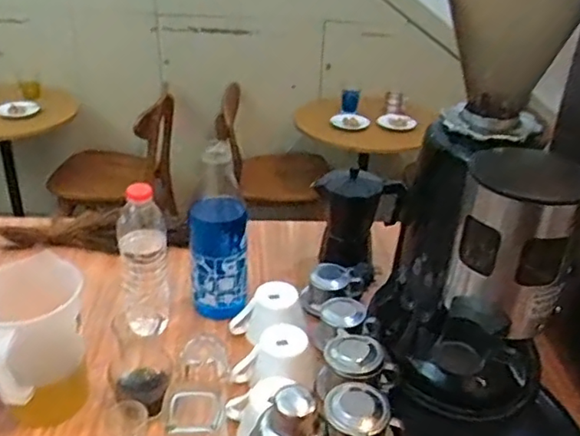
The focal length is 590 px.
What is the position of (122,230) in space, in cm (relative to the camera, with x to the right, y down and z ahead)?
(-22.1, 1.7, 78.2)

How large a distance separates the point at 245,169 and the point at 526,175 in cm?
195.3

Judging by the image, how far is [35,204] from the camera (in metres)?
2.717

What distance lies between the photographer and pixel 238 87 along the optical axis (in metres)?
2.625

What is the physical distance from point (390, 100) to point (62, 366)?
1.992m

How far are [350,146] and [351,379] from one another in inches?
60.62

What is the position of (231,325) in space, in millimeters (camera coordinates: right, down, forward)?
(-84, 154, 845)

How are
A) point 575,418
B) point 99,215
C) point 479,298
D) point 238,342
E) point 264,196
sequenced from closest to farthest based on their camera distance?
1. point 479,298
2. point 575,418
3. point 238,342
4. point 99,215
5. point 264,196

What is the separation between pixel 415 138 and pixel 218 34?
103.2cm

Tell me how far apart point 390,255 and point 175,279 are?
0.385 metres

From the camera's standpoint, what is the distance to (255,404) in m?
0.685

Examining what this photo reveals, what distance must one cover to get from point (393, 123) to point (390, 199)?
1.245 metres

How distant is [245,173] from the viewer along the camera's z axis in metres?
2.505

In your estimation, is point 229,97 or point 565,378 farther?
point 229,97

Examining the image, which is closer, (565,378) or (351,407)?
(351,407)

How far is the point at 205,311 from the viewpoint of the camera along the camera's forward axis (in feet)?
2.859

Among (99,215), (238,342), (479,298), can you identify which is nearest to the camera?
(479,298)

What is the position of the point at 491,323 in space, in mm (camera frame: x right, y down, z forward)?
(205, 107, 603)

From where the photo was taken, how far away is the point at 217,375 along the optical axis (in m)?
0.718

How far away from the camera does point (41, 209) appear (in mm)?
2732

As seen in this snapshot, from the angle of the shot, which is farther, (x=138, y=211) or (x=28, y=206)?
(x=28, y=206)

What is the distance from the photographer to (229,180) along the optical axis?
800 millimetres

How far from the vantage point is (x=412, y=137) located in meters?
2.024
